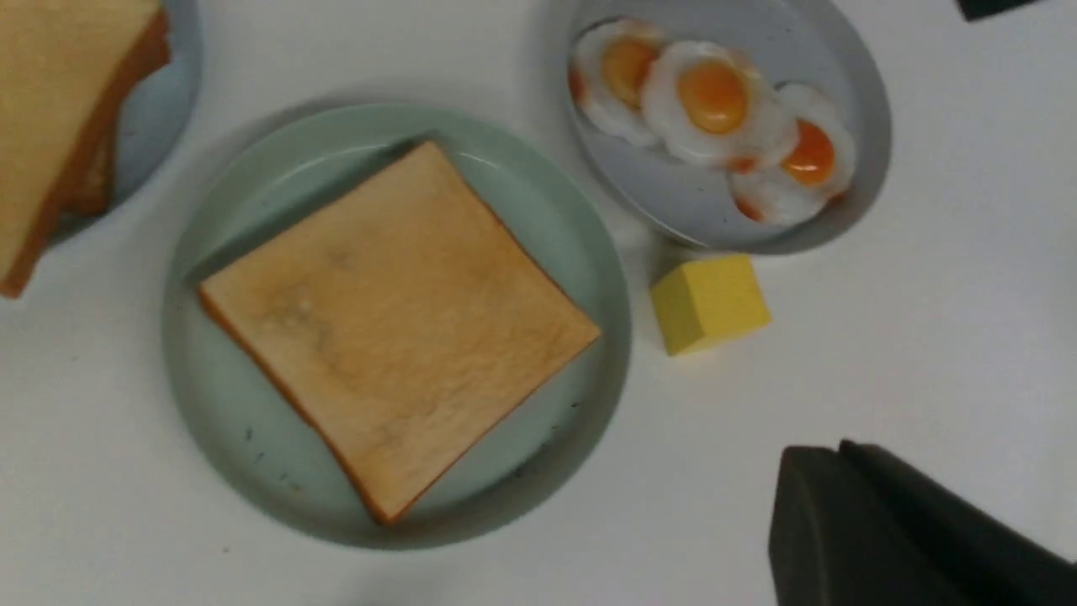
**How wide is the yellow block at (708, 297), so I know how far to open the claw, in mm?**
About 46 millimeters across.

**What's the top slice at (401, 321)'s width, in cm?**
Roughly 11 centimeters.

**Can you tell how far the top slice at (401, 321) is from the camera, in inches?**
It's roughly 12 inches from the lens.

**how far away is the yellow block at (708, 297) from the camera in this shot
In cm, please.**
It's 33 centimeters away.

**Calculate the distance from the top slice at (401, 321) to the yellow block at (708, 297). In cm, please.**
13 centimeters

